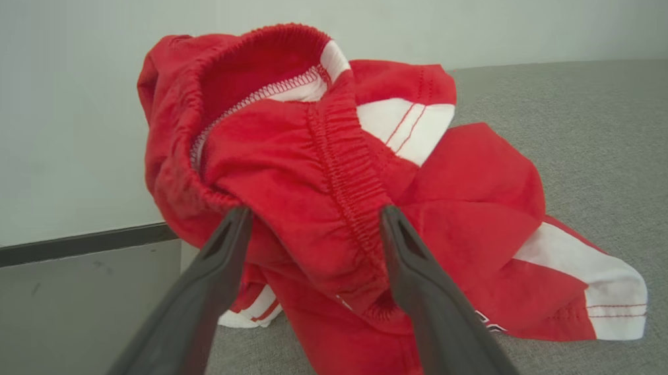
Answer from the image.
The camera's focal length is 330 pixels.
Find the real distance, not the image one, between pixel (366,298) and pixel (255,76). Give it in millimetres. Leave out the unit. 99
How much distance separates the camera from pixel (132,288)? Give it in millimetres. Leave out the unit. 528
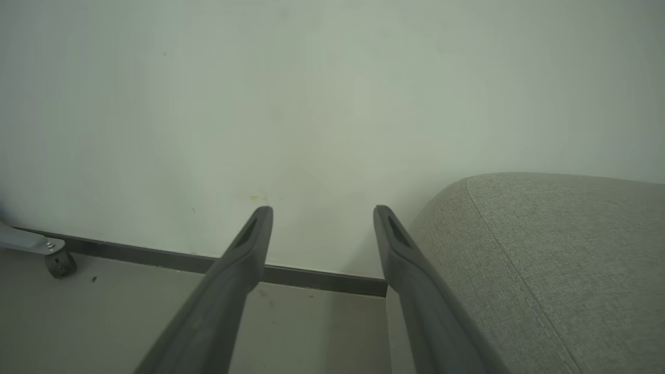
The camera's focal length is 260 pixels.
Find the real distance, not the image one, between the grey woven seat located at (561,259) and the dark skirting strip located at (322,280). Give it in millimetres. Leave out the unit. 402
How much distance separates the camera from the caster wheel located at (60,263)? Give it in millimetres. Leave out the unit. 497
